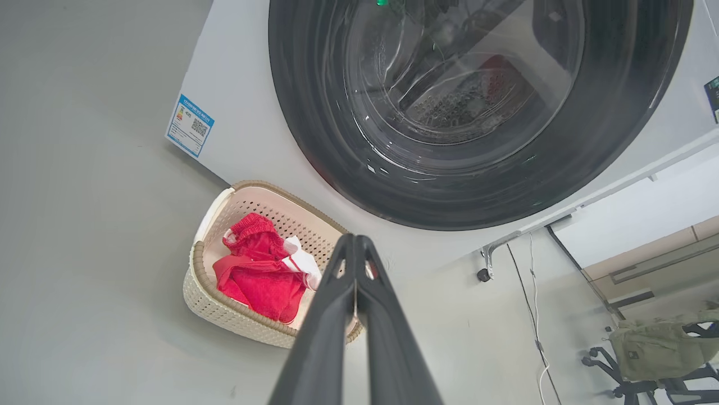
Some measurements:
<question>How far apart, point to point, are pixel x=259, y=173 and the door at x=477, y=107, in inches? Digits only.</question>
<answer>15</answer>
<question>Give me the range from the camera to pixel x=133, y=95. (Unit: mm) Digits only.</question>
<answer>525</answer>
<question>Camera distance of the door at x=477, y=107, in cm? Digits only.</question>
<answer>39</answer>
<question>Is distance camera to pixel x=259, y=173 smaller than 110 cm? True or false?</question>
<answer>True</answer>
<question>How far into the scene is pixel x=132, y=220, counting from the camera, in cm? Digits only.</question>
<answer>41</answer>
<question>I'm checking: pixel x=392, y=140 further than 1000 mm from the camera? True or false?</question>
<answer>False</answer>
